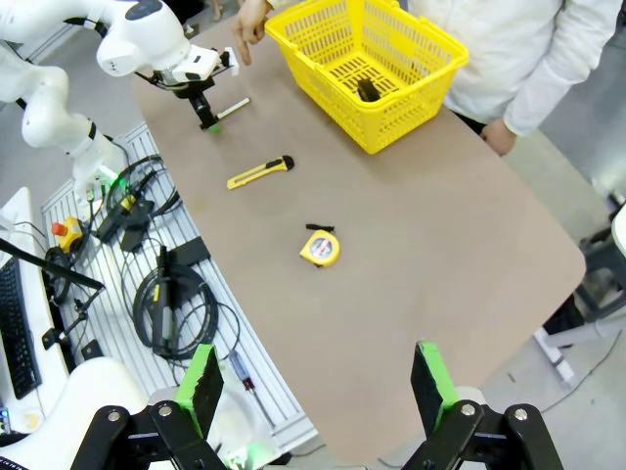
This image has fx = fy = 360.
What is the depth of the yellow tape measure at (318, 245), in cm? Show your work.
Physical span ~ 5.9 cm
Opposite edges: (307, 243), (339, 249)
Apparent span = sqrt((339 - 307)**2 + (249 - 243)**2) = 33 px
Depth = focal length * physical span / apparent span = 360 * 5.9 / 33 = 64.4 cm
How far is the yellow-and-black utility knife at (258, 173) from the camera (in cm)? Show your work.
Physical span ~ 14.4 cm
Opposite edges: (227, 187), (292, 160)
Apparent span = sqrt((292 - 227)**2 + (187 - 160)**2) = 70 px
Depth = focal length * physical span / apparent span = 360 * 14.4 / 70 = 74.1 cm
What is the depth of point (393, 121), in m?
0.608
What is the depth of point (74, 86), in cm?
251.4
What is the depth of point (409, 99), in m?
0.555
